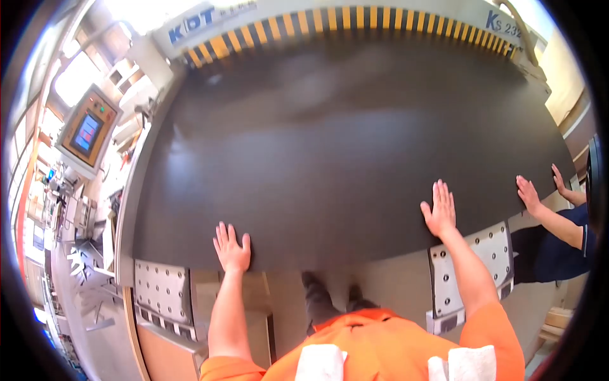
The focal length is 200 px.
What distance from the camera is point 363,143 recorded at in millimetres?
1219

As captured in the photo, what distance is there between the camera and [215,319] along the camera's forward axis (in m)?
0.297

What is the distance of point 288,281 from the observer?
136.0 centimetres

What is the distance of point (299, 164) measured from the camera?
132.3 cm

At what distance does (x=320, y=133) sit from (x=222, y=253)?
0.996 m

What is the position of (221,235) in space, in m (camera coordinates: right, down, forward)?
(-0.267, 0.159, 0.560)

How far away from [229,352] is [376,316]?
0.435 metres

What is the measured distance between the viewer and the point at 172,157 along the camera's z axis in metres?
0.826

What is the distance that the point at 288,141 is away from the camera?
128.6 cm

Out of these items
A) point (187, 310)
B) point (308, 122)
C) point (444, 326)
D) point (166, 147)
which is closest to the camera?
point (444, 326)

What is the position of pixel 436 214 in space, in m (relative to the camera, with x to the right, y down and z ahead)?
(0.372, 0.085, 0.461)

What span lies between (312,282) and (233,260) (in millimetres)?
1016

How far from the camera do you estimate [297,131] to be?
1.283 m

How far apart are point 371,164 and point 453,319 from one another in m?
1.008

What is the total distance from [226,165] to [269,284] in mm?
948

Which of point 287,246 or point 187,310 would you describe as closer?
point 187,310

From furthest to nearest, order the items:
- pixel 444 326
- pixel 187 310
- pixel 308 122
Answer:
1. pixel 308 122
2. pixel 187 310
3. pixel 444 326

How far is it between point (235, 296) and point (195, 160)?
0.797 m

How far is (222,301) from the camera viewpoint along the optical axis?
1.153 ft

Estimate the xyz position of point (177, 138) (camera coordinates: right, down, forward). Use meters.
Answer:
(-0.705, -0.256, 0.877)

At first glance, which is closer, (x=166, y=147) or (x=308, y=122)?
(x=166, y=147)

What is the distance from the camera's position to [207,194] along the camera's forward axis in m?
1.057
